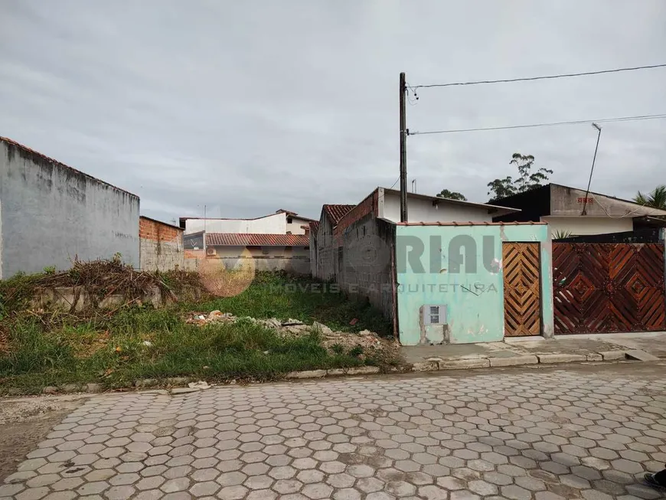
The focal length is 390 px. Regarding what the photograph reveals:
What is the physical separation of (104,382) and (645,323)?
10.1m

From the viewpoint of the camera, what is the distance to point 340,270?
1539 cm

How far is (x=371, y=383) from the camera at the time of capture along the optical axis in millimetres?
5309

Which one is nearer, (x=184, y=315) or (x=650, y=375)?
(x=650, y=375)

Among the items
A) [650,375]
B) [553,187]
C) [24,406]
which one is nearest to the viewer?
[24,406]

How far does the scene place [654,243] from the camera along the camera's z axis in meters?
8.41

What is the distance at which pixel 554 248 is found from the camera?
8047 millimetres

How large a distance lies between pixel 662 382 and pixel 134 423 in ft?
21.0

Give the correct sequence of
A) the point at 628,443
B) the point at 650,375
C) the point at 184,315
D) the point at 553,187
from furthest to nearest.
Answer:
the point at 553,187
the point at 184,315
the point at 650,375
the point at 628,443

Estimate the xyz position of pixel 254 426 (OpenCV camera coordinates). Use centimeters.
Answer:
(-75, 169, 377)

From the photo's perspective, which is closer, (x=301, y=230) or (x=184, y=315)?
(x=184, y=315)

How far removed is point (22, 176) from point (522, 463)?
32.8 ft

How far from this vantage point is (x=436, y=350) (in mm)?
7047

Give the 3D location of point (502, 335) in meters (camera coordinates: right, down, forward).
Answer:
(3.28, 1.66, 7.62)

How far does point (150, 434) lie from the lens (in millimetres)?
3605

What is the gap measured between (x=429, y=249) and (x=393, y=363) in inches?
97.3

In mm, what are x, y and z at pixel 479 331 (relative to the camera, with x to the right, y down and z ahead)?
(2816, 1573, 7559)

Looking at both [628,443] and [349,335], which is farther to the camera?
[349,335]

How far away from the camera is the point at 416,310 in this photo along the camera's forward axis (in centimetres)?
747

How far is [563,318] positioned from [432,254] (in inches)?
121

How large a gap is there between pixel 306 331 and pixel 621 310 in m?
6.56

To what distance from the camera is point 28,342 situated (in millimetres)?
6129

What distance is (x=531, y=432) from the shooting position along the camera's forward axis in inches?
140
